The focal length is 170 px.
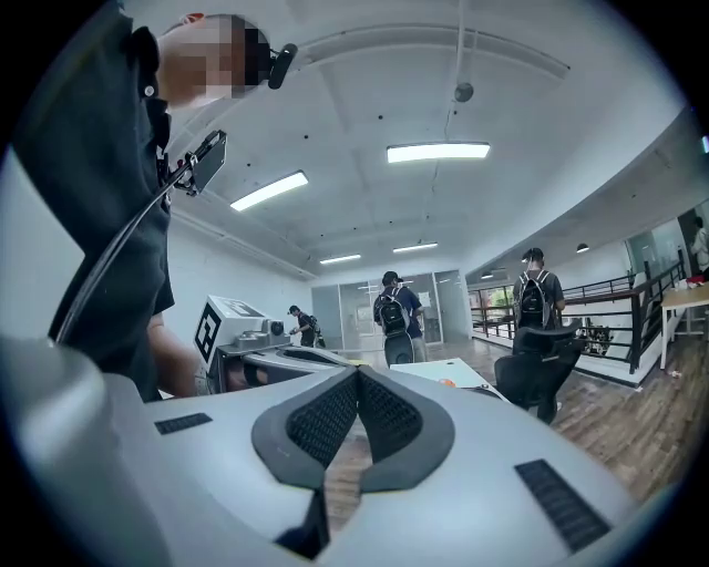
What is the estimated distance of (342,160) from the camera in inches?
93.52

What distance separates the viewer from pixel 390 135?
6.322 feet

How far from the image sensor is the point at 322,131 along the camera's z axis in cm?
184.1

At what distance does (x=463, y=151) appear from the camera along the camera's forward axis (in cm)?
136.0

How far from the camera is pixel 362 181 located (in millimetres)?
2847
